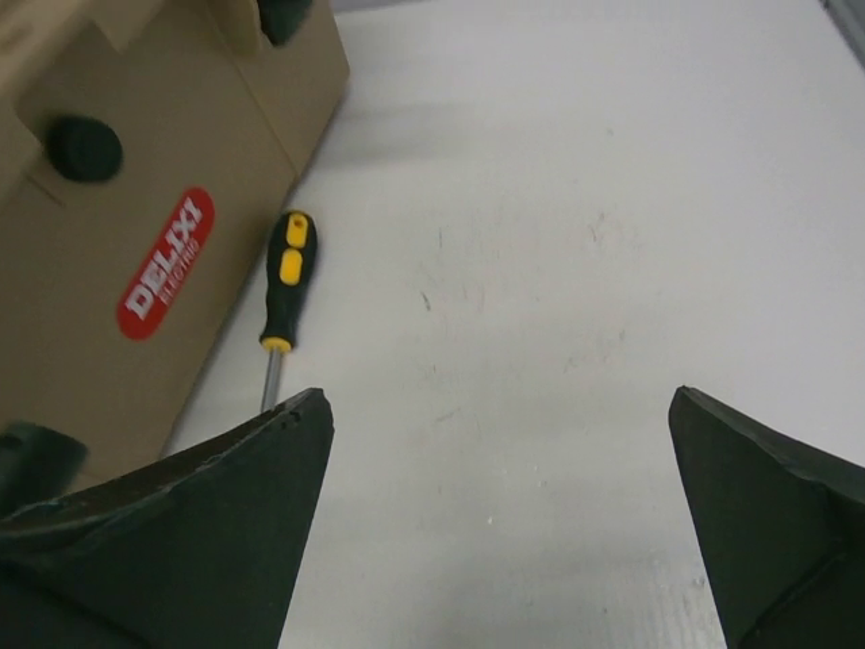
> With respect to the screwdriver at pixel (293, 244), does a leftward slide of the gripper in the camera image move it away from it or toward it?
Toward it.
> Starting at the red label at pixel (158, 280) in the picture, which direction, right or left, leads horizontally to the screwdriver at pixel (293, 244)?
Right.
